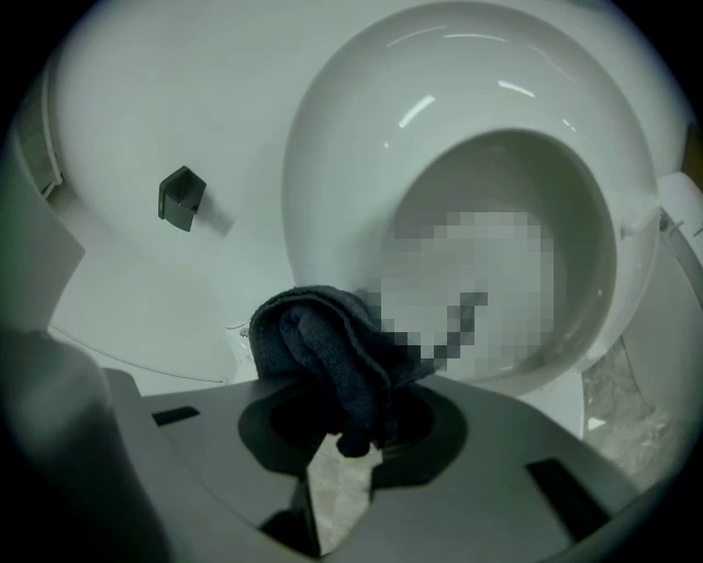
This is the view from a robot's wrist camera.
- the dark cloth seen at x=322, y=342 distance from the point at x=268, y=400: 36 mm.
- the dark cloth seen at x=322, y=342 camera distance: 79 mm.
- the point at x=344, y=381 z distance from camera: 77 mm.
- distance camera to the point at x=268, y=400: 57 mm.
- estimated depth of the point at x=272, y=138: 279 mm.
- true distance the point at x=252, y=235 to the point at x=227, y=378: 1371 mm.
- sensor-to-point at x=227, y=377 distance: 1119 mm.
